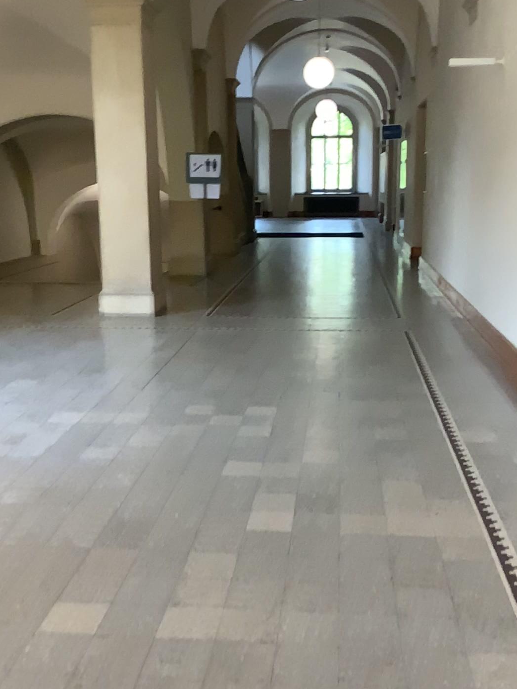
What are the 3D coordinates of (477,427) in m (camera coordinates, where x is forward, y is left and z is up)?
(4.74, -1.32, -0.50)

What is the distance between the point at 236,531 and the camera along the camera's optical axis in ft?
11.4

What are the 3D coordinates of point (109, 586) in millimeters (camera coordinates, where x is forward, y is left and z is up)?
(3009, 555, -906)

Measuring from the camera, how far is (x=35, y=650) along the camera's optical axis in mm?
2606

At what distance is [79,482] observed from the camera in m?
3.99

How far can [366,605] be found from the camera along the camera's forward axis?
9.34ft

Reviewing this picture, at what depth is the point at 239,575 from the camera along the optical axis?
3074 millimetres

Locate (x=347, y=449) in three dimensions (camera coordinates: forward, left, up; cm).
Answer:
(442, -50, -58)

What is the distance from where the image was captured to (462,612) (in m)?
2.79

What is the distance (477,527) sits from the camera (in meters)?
3.45

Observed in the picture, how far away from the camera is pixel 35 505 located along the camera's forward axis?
3.74 meters

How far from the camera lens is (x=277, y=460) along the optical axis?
426cm
